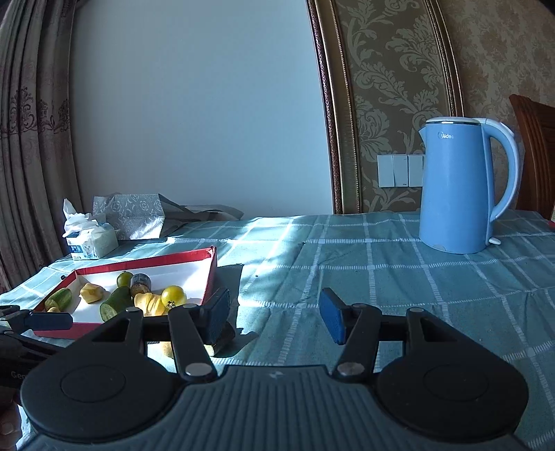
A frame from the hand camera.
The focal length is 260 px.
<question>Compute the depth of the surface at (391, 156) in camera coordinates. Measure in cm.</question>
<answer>63.4</answer>
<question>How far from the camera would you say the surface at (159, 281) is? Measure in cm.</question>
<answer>40.8</answer>
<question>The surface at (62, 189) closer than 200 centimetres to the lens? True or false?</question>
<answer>true</answer>
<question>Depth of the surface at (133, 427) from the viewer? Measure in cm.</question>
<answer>3.4</answer>
